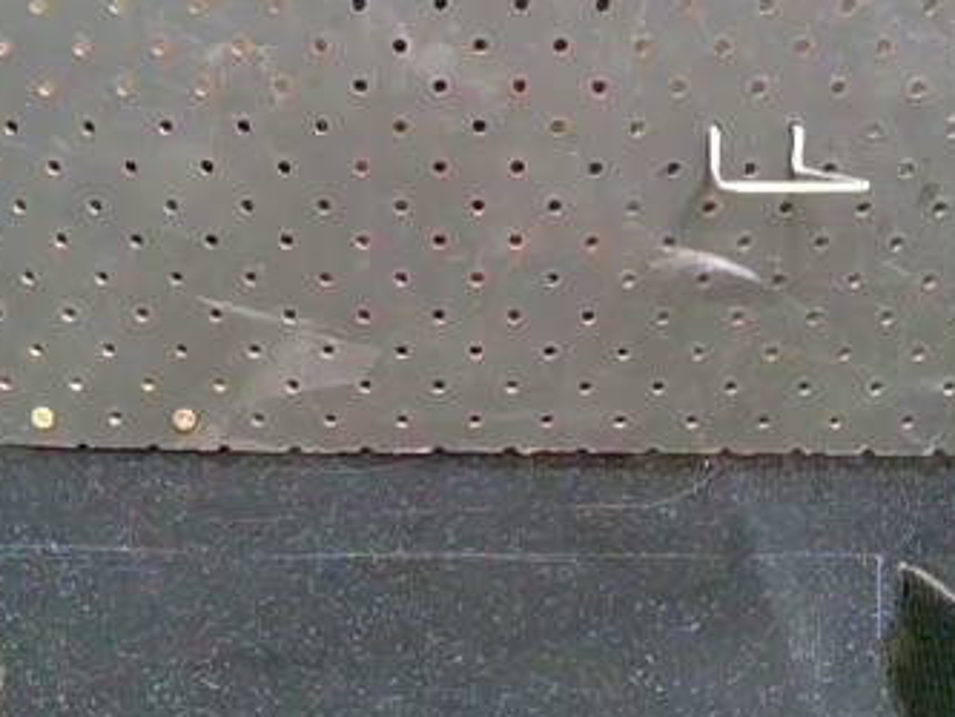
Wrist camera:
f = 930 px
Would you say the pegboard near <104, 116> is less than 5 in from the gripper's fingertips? No
